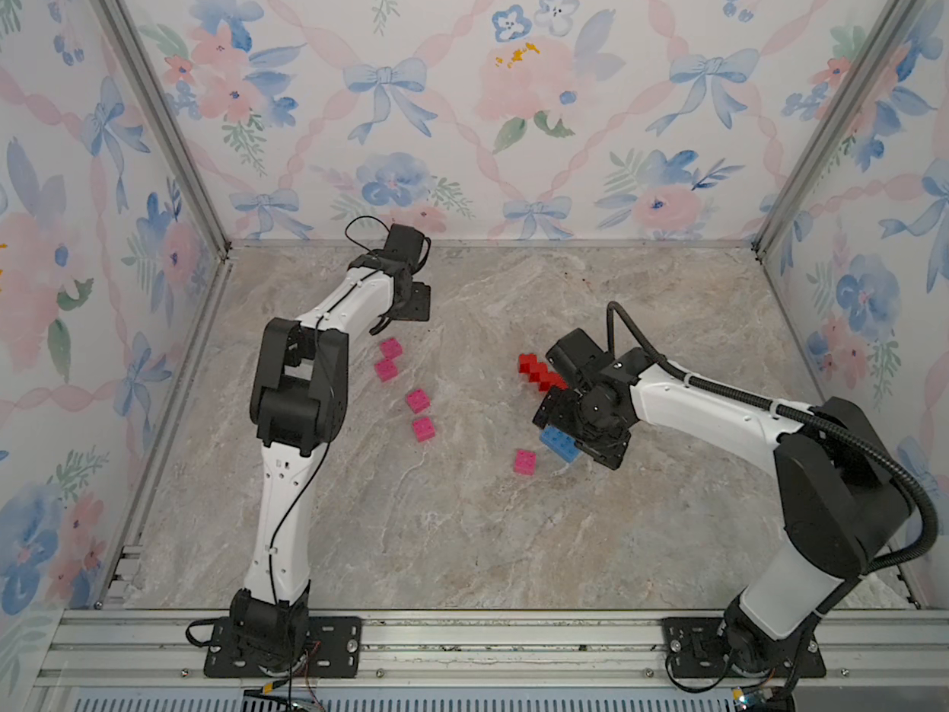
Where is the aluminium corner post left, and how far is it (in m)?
(210, 217), 1.183 m
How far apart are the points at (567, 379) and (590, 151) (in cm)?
53.0
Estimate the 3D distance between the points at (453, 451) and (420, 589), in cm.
21.2
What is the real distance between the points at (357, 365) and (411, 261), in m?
0.319
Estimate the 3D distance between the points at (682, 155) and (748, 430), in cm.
72.5
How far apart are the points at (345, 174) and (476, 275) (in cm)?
33.2
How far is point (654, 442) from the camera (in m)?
0.948
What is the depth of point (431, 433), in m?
0.951
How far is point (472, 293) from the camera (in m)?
1.150
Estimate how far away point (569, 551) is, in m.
0.841
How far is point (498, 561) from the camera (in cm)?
83.0
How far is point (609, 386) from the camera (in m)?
0.663
